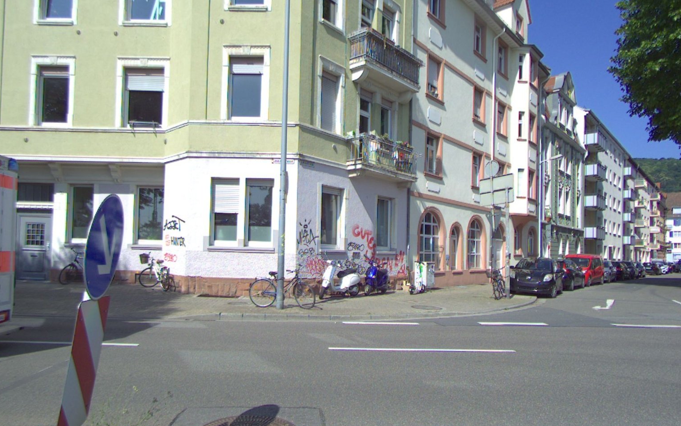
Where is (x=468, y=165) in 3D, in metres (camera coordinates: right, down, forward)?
(6.50, -2.28, 23.14)

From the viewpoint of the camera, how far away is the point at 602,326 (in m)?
9.57

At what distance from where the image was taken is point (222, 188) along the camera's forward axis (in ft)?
44.1

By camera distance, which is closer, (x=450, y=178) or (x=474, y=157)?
(x=450, y=178)

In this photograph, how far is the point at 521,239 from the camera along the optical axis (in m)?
29.3

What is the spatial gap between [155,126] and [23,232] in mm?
10426

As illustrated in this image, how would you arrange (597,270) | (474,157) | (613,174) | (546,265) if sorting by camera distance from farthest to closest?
1. (613,174)
2. (597,270)
3. (474,157)
4. (546,265)

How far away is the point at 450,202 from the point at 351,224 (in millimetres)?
7745

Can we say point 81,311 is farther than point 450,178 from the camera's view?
No

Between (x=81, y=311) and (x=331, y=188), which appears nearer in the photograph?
(x=81, y=311)

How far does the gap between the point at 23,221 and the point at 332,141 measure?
1090 cm

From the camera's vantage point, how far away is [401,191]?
18.1 metres

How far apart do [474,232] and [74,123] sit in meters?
19.5

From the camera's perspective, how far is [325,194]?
608 inches

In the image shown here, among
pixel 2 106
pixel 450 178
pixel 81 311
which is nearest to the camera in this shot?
pixel 81 311

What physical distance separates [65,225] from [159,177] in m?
13.7

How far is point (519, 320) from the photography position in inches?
397

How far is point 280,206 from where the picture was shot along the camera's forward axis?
430 inches

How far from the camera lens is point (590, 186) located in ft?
148

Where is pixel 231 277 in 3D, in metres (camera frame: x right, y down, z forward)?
(-3.30, 1.87, 13.04)

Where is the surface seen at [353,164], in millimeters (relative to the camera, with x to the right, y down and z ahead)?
(429, -1565, 14943)

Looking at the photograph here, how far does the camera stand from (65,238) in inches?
88.5

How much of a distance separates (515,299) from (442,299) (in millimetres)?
2592
